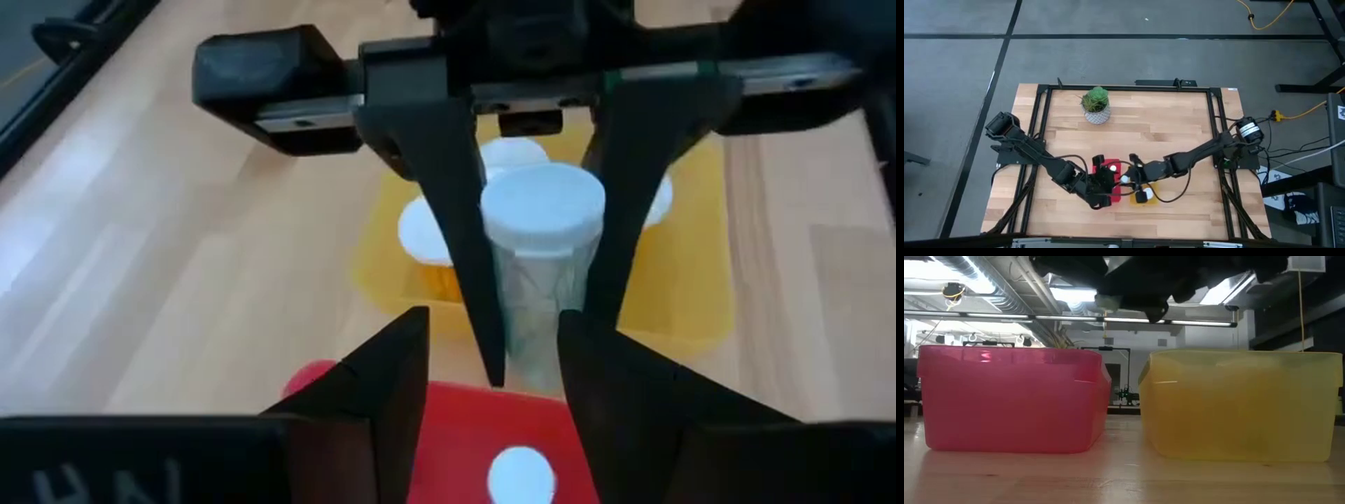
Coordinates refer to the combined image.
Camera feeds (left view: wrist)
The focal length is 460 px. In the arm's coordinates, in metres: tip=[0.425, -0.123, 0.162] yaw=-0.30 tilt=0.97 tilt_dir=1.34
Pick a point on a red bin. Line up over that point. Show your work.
Red bin: pixel (448, 449)
Going straight down, the gripper lands at: (496, 363)
Error right in the picture ≈ -0.022 m
Error up in the picture ≈ -0.003 m
Picture right, in the arm's axes = (cos(yaw), sin(yaw)) = (cos(-0.30), sin(-0.30)) = (0.955, -0.296)
Picture up, in the arm's axes = (-sin(yaw), cos(yaw)) = (0.296, 0.955)
Move = error right · picture right + error up · picture up = -0.022 · (0.955, -0.296) + (-0.003) · (0.296, 0.955) = (-0.022, 0.004) m
New position = tip + move = (0.425, -0.123) + (-0.022, 0.004) = (0.403, -0.119) m
Length of the move = √((-0.022)² + 0.004²) = 0.022 m
Lined up before the move (within 0.02 m)? 0.022 ≥ 0.02, so no
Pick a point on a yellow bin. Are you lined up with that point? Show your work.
Yellow bin: pixel (701, 267)
Going straight down, the gripper lands at: (496, 363)
Error right in the picture ≈ 0.119 m
Error up in the picture ≈ 0.096 m
Picture right, in the arm's axes = (cos(yaw), sin(yaw)) = (cos(-0.30), sin(-0.30)) = (0.955, -0.296)
Picture up, in the arm's axes = (-sin(yaw), cos(yaw)) = (0.296, 0.955)
Move = error right · picture right + error up · picture up = 0.119 · (0.955, -0.296) + 0.096 · (0.296, 0.955) = (0.142, 0.056) m
New position = tip + move = (0.425, -0.123) + (0.142, 0.056) = (0.567, -0.067) m
Length of the move = √(0.142² + 0.056²) = 0.153 m
Lined up (within 0.02 m)? 0.153 ≥ 0.02, so no
